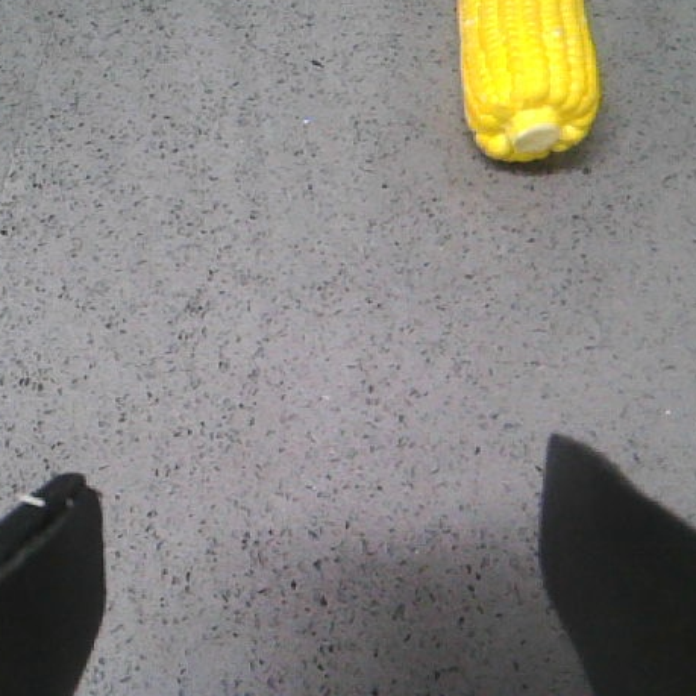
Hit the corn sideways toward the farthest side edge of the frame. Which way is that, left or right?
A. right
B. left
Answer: B
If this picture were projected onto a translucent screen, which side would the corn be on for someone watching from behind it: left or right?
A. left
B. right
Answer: A
